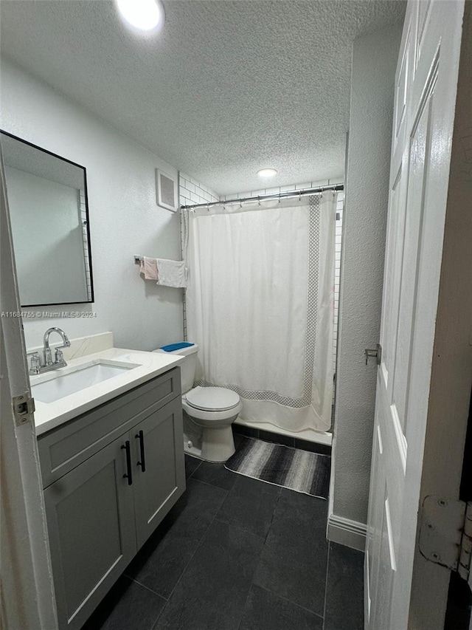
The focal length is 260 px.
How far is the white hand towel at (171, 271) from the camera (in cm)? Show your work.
Edge pixels: (157, 273), (187, 273)
Real size ~ 24.5 cm
Size in the image = 187 - 157 = 30 px
Depth = focal length * real size / size in the image = 260 * 24.5 / 30 = 212.3 cm
